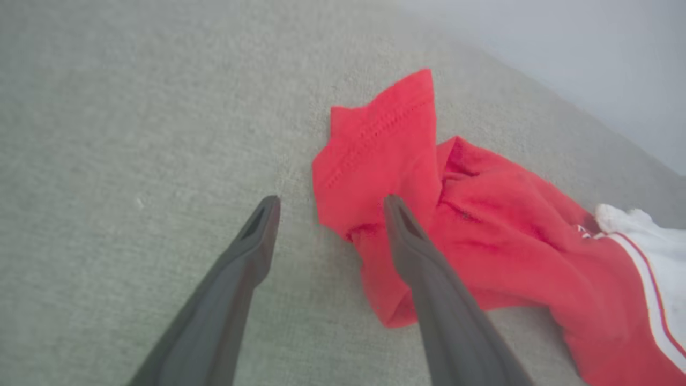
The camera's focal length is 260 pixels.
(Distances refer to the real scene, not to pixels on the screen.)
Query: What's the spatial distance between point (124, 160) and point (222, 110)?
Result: About 5.7 centimetres, straight-line.
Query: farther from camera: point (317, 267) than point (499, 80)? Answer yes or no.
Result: No.
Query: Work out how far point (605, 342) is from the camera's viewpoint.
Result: Approximately 14.6 centimetres.
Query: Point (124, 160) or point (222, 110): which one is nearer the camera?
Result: Point (124, 160) is closer to the camera.
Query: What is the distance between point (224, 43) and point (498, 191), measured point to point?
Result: Around 19.5 centimetres, point to point.
